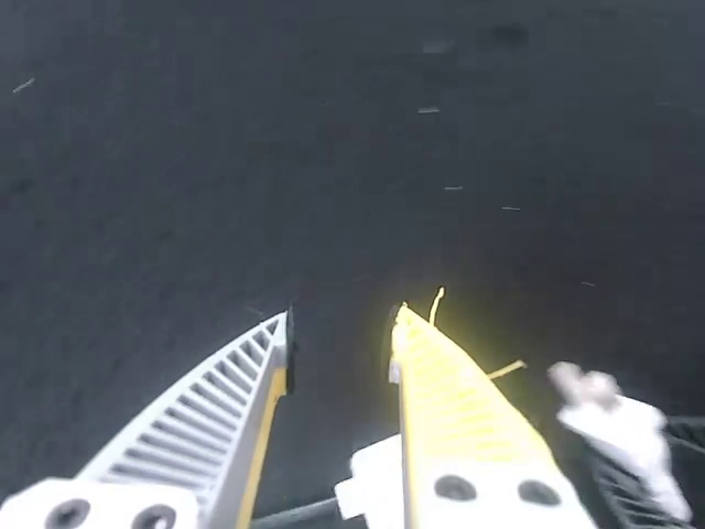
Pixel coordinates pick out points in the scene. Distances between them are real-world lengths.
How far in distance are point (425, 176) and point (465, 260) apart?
0.043 meters

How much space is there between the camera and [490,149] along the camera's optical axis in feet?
0.782

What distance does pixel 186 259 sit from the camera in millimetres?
208

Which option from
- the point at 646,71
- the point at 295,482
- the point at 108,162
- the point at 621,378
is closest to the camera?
the point at 295,482

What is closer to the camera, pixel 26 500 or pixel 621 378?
pixel 26 500

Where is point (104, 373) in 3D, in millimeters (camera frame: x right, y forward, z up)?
(-88, 189, -43)

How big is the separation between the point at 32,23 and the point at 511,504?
0.294 meters

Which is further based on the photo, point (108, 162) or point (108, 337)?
point (108, 162)

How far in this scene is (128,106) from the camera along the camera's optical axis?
234 mm

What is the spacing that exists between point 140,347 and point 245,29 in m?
0.165

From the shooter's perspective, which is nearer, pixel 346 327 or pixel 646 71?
pixel 346 327

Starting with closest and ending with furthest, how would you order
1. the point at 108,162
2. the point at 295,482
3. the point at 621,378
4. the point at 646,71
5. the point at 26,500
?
the point at 26,500 → the point at 295,482 → the point at 621,378 → the point at 108,162 → the point at 646,71

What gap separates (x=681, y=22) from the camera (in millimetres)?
277

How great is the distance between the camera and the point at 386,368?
7.72 inches

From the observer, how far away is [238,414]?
9.3 centimetres

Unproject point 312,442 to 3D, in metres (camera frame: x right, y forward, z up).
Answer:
(-0.010, 0.185, -0.068)

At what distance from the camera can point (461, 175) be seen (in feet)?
0.761

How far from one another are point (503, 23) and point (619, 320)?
0.164 metres

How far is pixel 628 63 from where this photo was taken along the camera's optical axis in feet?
0.864

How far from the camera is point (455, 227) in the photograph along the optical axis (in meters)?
0.222

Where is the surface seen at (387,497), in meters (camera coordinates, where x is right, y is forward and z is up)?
(0.016, 0.171, -0.081)

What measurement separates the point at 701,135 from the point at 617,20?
7.9cm

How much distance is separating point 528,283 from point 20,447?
20.5cm
